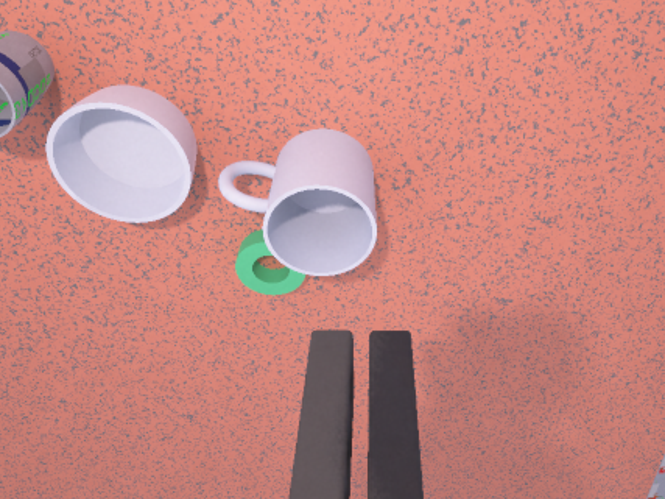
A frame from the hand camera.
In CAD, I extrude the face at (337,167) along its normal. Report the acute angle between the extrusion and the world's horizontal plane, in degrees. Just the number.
0
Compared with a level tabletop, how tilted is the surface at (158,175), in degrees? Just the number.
0
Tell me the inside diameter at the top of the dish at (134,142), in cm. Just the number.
8.8
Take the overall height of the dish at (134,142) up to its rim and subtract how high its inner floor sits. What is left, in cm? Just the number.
3.6
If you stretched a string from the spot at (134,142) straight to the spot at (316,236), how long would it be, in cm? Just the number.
15.4
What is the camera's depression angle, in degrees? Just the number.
51
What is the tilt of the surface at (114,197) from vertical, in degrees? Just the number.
7
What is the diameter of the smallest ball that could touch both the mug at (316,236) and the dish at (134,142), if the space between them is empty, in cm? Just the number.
2.1
